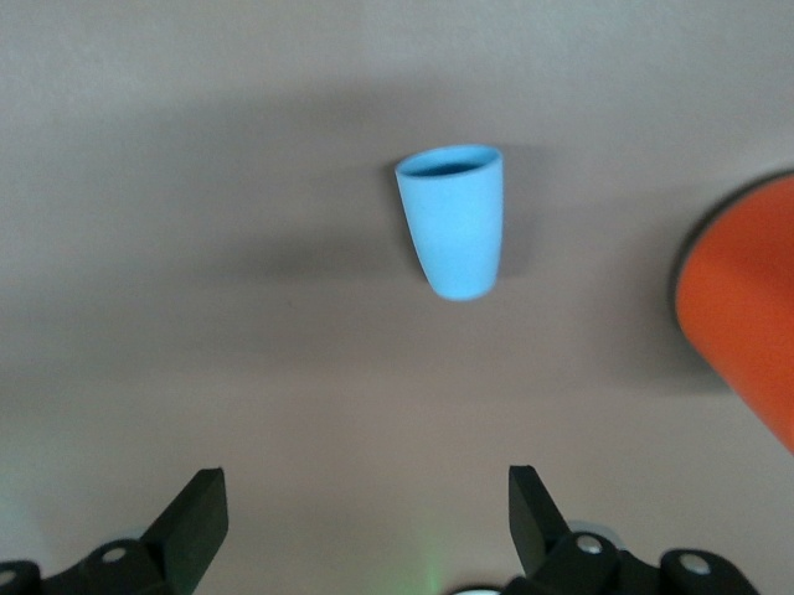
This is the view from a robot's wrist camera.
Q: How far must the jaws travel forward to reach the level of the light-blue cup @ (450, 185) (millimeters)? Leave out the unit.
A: 174
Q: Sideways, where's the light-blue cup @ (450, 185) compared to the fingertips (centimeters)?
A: 4.7 right
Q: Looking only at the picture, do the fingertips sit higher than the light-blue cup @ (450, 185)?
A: no
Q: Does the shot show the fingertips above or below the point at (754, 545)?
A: above
